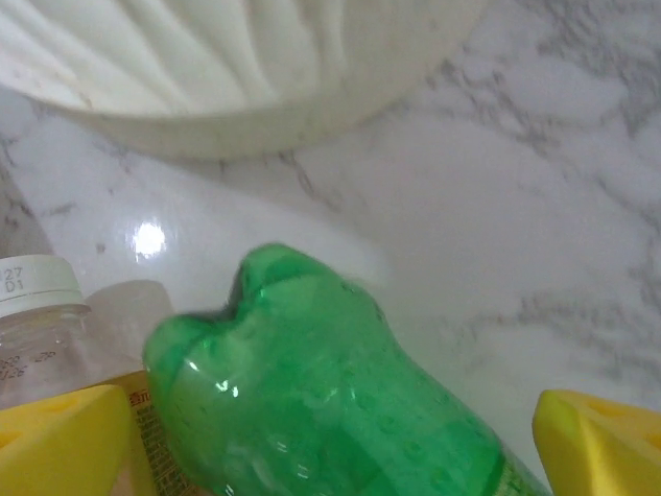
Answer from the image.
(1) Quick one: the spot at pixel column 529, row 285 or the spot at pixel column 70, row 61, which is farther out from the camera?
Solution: the spot at pixel column 529, row 285
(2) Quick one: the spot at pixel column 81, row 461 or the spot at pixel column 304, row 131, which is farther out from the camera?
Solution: the spot at pixel column 304, row 131
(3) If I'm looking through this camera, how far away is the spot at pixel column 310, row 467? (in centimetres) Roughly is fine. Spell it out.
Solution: eight centimetres
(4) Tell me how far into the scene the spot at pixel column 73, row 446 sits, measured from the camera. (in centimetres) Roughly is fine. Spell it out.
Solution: seven centimetres
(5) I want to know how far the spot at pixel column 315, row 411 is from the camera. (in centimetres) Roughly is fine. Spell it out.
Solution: eight centimetres
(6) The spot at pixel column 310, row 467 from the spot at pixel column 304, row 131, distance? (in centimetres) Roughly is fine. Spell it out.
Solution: ten centimetres
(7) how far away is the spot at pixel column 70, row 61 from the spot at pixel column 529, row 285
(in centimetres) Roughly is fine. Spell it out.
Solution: fourteen centimetres
